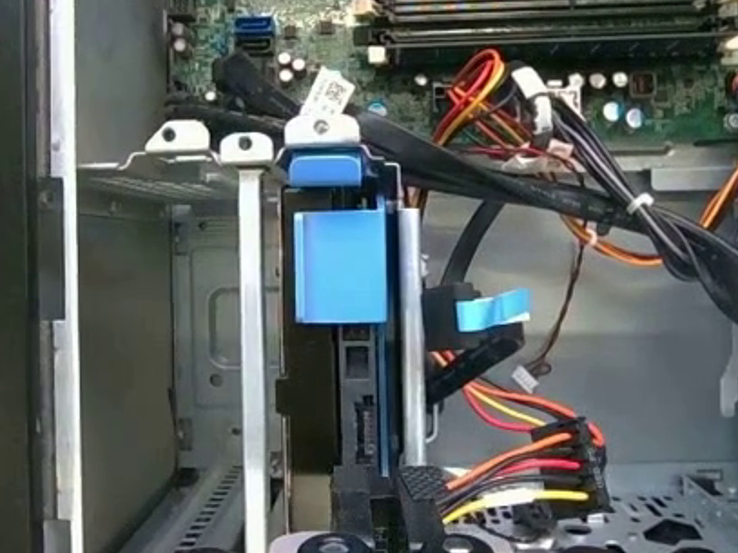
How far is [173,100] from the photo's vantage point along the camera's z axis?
0.277 m

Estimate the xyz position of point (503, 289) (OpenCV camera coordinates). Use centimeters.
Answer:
(5.9, 0.5, 32.4)

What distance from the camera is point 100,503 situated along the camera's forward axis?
0.215 m

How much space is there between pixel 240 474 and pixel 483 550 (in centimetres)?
19.8

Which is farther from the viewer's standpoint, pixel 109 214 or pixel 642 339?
pixel 642 339

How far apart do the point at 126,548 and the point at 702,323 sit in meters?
0.251

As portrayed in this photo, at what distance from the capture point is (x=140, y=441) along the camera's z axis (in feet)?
0.860

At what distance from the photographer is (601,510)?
0.190 meters

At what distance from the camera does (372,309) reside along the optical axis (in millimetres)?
168

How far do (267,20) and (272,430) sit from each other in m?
0.191

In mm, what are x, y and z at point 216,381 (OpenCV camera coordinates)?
(-69, 47, 325)

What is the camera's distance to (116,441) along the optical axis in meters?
0.236

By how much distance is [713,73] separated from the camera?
302 mm

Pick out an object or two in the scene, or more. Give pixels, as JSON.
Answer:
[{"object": "little cable tag", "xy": [329, 89]}, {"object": "red-and-yellow power wires", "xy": [534, 461]}]

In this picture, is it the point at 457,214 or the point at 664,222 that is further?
the point at 457,214

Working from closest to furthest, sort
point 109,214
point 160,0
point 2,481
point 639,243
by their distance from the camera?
1. point 2,481
2. point 109,214
3. point 160,0
4. point 639,243

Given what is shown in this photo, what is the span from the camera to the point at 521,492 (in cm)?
18.3

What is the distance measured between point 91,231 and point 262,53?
0.380 ft
